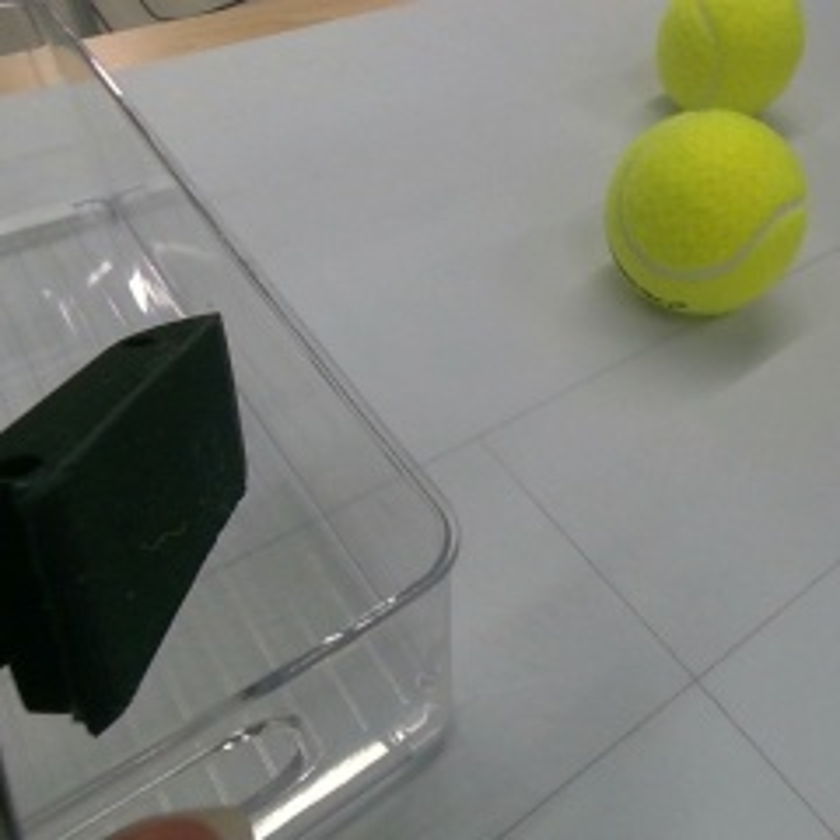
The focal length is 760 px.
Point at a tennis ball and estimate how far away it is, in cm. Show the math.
Location: (705, 201)
Edge pixels: (707, 113), (707, 313)
Apparent span = 313 - 113 = 200 px
Actual span: about 6.2 cm
Distance = focal length * actual span / apparent span = 760 * 6.2 / 200 = 23.6 cm
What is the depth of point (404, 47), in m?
0.406
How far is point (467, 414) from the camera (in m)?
0.234
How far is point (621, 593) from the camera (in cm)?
19.6
